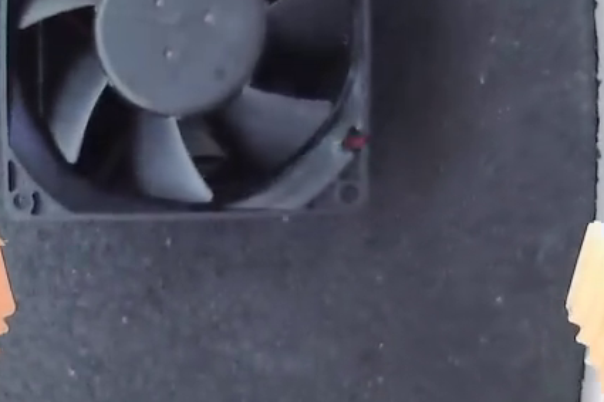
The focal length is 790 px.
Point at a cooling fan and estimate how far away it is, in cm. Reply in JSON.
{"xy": [188, 27], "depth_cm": 19.2}
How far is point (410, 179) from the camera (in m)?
0.227
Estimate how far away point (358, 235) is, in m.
0.227
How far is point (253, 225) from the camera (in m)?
0.226
